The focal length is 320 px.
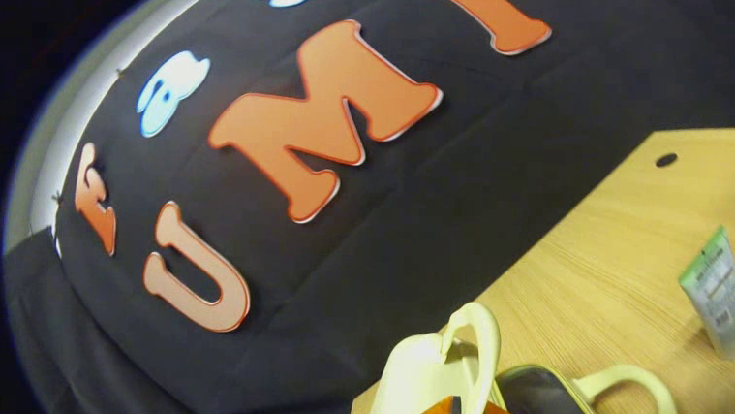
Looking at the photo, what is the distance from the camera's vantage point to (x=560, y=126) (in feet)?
1.780

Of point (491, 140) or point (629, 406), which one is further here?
point (491, 140)

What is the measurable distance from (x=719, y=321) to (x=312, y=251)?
663 mm

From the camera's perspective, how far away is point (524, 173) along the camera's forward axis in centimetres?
57.2

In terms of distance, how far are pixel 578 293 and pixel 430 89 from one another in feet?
1.625

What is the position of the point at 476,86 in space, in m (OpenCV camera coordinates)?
(0.190, -0.278, 0.547)

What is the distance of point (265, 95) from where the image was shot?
23.27 inches

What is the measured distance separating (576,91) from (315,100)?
1.762 ft

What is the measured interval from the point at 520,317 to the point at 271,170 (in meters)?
0.577

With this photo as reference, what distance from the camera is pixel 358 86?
1.872 ft

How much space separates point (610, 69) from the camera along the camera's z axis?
0.458m

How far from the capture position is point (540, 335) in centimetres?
38.0

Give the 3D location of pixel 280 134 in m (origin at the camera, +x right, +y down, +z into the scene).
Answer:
(-0.183, -0.169, 0.602)

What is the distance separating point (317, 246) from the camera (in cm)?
63.9

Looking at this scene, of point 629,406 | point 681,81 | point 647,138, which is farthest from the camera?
point 647,138

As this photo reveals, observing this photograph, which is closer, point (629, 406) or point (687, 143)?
point (629, 406)

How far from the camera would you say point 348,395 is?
0.716 m
